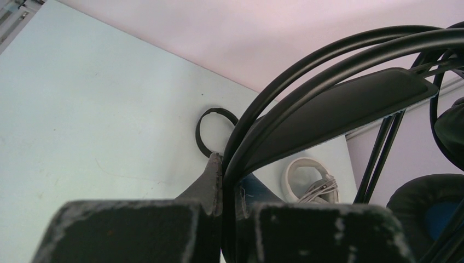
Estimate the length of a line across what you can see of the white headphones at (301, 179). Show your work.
True span ≈ 16.6 cm
Opposite edges: (281, 179), (335, 181)
Span in pixels = sqrt((335 - 281)^2 + (181 - 179)^2) = 54 px
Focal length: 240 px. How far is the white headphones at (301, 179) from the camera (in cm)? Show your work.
Distance = focal length * true span / span in pixels = 240 * 16.6 / 54 = 73.8 cm
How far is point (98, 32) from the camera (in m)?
0.610
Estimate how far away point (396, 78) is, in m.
0.087
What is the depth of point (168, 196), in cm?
52.3
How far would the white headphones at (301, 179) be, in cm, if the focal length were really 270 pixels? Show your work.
Distance = focal length * true span / span in pixels = 270 * 16.6 / 54 = 83.0 cm
